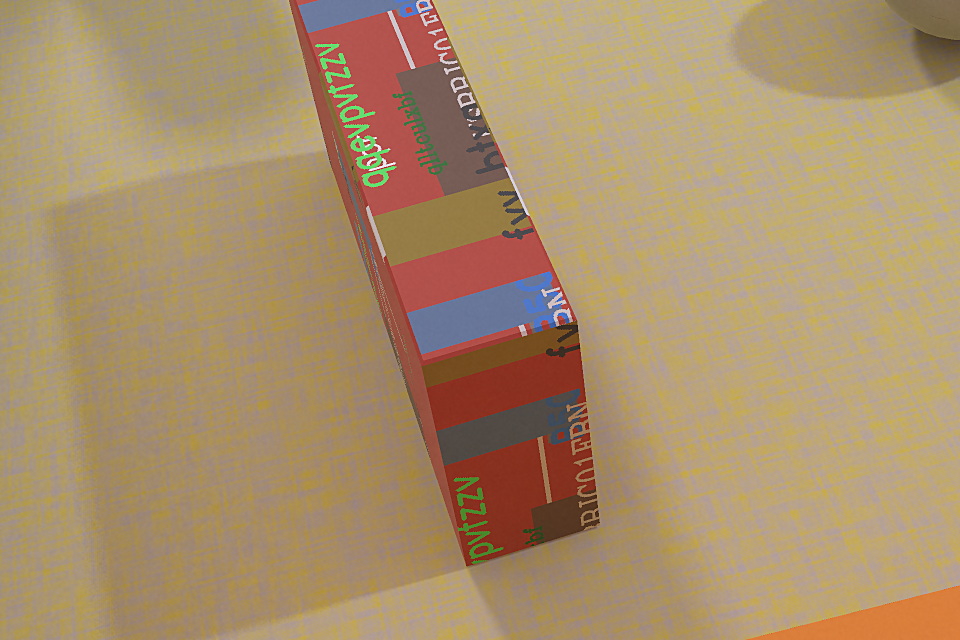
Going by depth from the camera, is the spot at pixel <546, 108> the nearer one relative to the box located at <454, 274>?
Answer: no
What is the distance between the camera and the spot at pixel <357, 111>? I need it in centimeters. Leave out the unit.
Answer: 43
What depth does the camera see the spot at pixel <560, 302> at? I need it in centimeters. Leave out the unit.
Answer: 38
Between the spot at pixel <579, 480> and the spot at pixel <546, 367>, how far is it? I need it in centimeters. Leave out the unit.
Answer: 5
